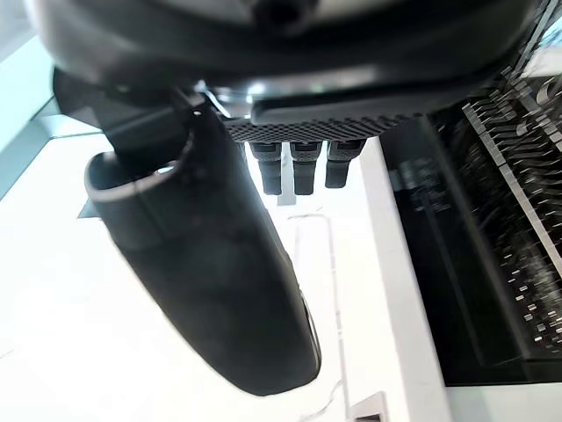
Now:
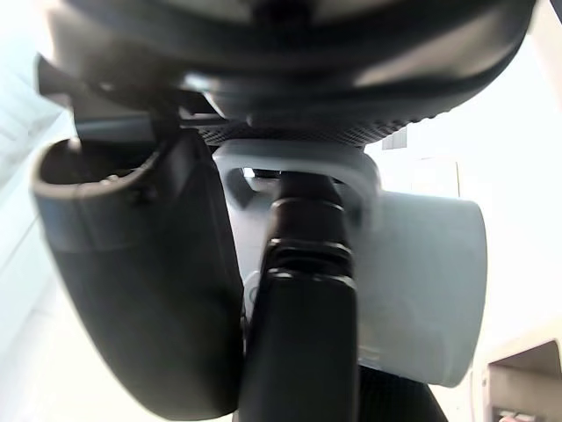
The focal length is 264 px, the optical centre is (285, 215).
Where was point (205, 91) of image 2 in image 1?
moved
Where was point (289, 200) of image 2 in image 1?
moved
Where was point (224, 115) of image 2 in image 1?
moved
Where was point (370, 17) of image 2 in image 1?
on the gripper
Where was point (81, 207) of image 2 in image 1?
moved
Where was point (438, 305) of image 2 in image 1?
out of view
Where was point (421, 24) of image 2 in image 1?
on the gripper
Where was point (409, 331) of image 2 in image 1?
out of view
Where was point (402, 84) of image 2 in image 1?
on the gripper
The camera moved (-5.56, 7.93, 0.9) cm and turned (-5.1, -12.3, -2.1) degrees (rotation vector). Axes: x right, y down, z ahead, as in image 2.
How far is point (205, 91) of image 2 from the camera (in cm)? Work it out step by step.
In image 1: it moved, so can't triangulate
Depth ≈ 5.2 cm
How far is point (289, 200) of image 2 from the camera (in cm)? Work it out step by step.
In image 1: it moved, so can't triangulate
Depth ≈ 7.3 cm
